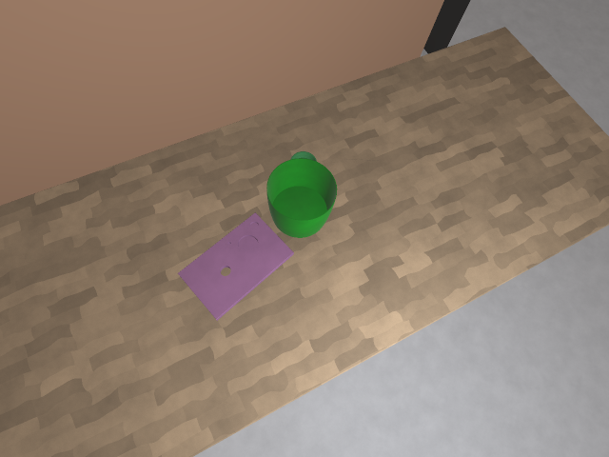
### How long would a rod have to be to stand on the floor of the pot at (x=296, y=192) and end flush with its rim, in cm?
9 centimeters

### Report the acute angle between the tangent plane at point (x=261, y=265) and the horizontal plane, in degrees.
0 deg

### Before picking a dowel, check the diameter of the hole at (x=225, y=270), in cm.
2 centimeters

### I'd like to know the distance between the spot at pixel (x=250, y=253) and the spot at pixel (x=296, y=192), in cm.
16 centimeters

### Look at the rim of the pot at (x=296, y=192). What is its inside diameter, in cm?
13 centimeters

